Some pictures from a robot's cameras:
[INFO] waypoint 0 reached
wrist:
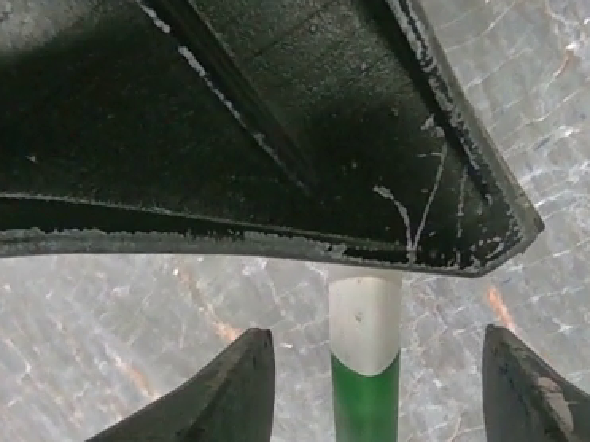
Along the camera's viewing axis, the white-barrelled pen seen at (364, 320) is 11.5 centimeters out.
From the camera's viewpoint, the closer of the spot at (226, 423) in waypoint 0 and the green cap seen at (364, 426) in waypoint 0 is the spot at (226, 423) in waypoint 0.
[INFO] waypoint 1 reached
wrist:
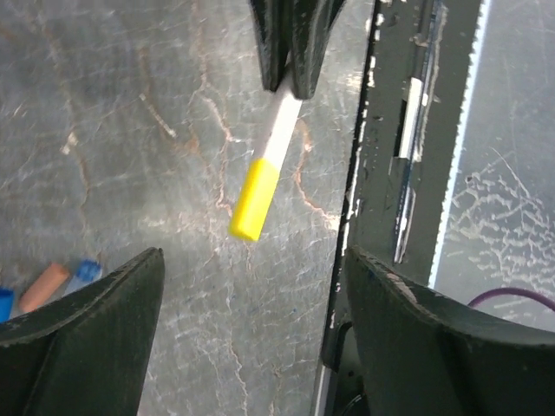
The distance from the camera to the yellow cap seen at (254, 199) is 13.8 centimeters.
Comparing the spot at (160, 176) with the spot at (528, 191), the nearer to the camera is the spot at (160, 176).
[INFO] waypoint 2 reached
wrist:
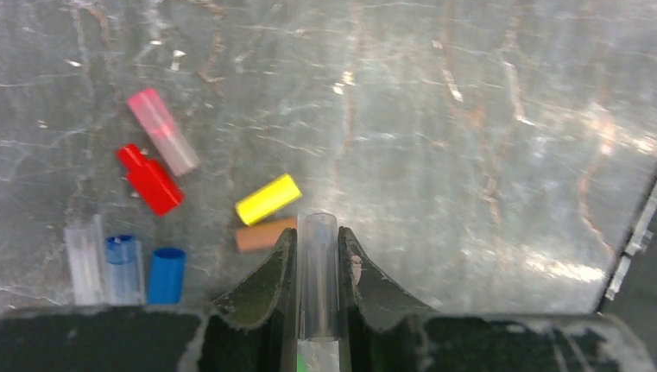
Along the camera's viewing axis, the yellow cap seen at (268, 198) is 18.1 centimeters out.
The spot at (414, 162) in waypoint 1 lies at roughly 34.9 centimeters from the camera.
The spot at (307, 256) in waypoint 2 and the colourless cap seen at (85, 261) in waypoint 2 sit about 11.6 centimeters from each other.
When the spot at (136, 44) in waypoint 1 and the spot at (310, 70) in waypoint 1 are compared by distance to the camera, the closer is the spot at (310, 70) in waypoint 1.
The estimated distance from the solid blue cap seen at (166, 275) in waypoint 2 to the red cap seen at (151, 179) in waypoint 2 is 4.5 centimeters.
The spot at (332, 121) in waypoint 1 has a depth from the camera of 30.2 centimeters.
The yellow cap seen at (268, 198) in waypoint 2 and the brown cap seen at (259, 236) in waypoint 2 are 1.9 centimeters apart.
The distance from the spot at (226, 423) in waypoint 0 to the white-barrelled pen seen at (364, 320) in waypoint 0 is 2.9 centimeters.
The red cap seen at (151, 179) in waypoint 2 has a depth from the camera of 16.4 centimeters.
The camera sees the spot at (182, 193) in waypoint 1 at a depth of 25.5 centimeters.
